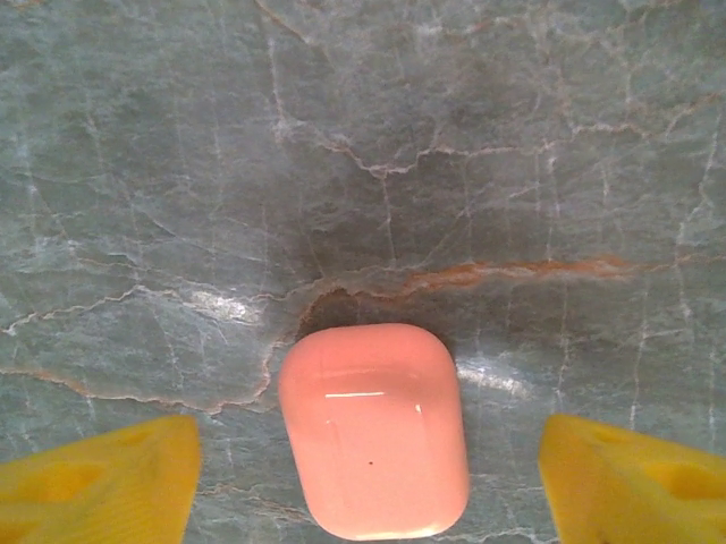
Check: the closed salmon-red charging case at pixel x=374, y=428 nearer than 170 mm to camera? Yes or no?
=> Yes.
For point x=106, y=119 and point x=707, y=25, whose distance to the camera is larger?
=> Point x=106, y=119 sits farther back.
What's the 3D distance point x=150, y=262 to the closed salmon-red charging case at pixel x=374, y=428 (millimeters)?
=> Estimated: 76 mm.
